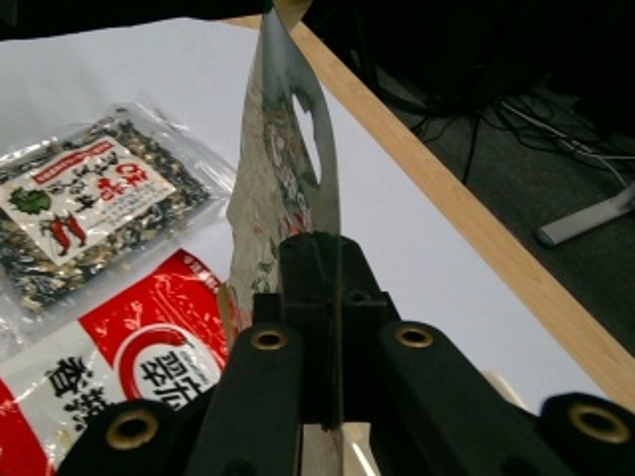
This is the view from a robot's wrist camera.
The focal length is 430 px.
<question>Say the depth of the surface at (574, 175).
Options: 33.4 in | 67.8 in | 16.4 in</question>
<answer>67.8 in</answer>
<question>Do you think the surface at (344, 246) or the surface at (409, 165) is closer to the camera?
Options: the surface at (344, 246) | the surface at (409, 165)</question>
<answer>the surface at (344, 246)</answer>
<question>Given the surface at (175, 54) and the surface at (630, 213), return the one closer to the camera.
Options: the surface at (630, 213) | the surface at (175, 54)</question>
<answer>the surface at (175, 54)</answer>
<question>Depth estimate for the surface at (421, 104), please.
Options: 154.1 in | 103.8 in | 69.9 in</question>
<answer>69.9 in</answer>
<question>Estimate the real-world distance between the surface at (630, 213) and the surface at (574, 175).
Options: 3.8 in | 2.5 in | 5.8 in | 8.8 in</question>
<answer>8.8 in</answer>
<question>How far does the camera sit from the surface at (276, 195)?
Options: 3.0 in | 1.9 in | 7.5 in | 4.8 in</question>
<answer>4.8 in</answer>
<question>how far apart the surface at (276, 195) and the surface at (344, 246)
Options: 1.2 in | 0.3 in | 0.6 in | 2.5 in</question>
<answer>1.2 in</answer>
